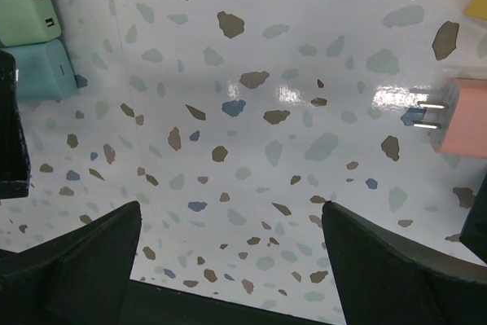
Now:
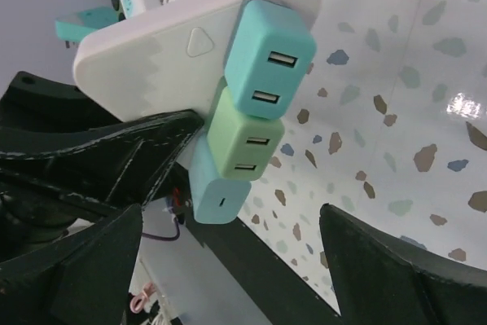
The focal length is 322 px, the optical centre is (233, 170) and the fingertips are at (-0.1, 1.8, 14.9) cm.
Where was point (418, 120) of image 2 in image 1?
[158, 114]
